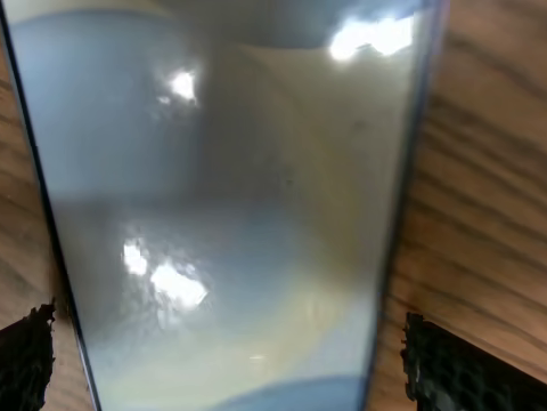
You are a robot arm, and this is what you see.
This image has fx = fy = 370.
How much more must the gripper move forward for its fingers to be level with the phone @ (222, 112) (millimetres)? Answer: Close to 7 millimetres.
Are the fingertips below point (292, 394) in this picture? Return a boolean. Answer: False.
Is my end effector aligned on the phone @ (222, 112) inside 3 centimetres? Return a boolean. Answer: false
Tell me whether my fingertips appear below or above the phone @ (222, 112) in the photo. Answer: In the photo, the fingertips are below the phone @ (222, 112).
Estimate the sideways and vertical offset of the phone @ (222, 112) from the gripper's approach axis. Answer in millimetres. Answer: You'd move 1 millimetre left and 56 millimetres up.
